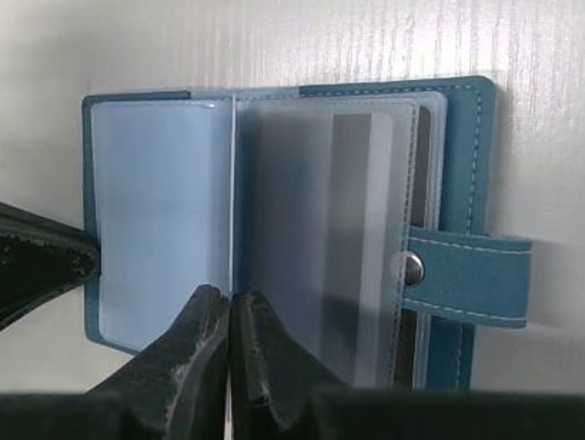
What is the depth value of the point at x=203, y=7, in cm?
approx. 19.6 cm
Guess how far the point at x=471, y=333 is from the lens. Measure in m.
approx. 0.155 m
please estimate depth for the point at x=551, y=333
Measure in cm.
approx. 15.2 cm
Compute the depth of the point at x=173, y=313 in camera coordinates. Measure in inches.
approx. 7.8 in
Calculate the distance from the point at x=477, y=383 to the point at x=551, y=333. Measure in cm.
approx. 2.4 cm
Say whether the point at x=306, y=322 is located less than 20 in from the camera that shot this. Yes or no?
yes
